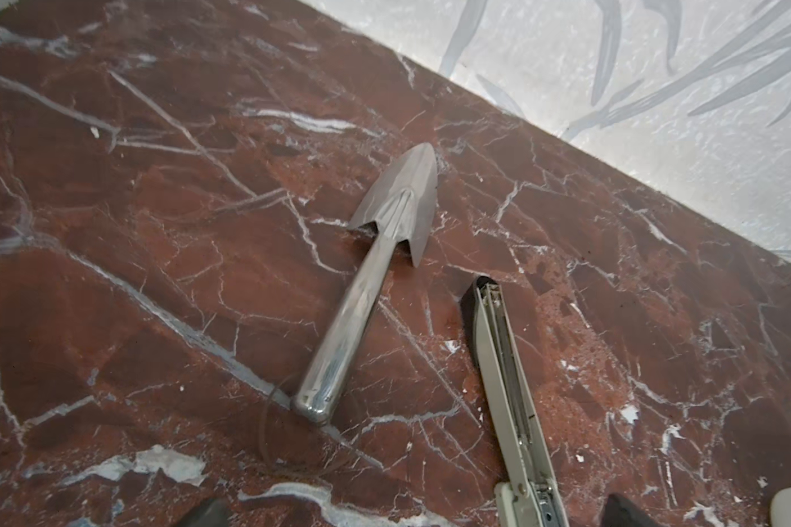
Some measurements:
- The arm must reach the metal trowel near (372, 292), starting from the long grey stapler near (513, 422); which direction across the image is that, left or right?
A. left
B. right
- A
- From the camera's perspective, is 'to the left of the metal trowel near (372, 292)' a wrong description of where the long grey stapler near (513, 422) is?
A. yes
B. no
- A
